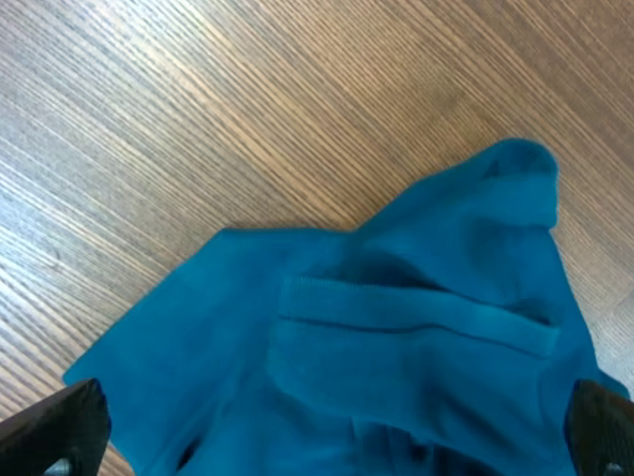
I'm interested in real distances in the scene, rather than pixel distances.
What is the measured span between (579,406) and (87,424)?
9.3 centimetres

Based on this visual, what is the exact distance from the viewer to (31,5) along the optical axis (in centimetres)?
21.5

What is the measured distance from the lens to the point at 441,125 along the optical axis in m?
0.244

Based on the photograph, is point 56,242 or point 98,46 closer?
point 98,46

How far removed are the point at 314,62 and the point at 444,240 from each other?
108mm

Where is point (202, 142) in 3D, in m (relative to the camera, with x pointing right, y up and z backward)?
(-0.056, 0.047, -0.236)

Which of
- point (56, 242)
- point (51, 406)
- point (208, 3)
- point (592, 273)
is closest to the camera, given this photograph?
point (51, 406)

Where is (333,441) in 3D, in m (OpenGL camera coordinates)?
(0.009, -0.105, -0.245)

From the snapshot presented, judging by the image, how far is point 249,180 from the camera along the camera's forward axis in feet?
0.797

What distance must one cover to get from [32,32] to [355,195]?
166 millimetres

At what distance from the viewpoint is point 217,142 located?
0.777ft

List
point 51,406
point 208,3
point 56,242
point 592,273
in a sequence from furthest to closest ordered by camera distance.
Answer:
1. point 592,273
2. point 56,242
3. point 208,3
4. point 51,406

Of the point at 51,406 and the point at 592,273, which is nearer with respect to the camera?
the point at 51,406

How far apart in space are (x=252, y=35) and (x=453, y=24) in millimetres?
99

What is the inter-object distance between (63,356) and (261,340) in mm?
109

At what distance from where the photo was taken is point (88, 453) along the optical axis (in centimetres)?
9.0

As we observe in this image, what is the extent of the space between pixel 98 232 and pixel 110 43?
0.297 feet

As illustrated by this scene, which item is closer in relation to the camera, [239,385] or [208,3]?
[208,3]

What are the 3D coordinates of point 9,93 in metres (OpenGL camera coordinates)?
(-0.141, 0.067, -0.223)

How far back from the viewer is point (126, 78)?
226 mm

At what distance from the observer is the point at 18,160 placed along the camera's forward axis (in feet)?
0.759

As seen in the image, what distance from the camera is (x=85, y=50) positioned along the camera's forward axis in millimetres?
221

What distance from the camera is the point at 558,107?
0.246m
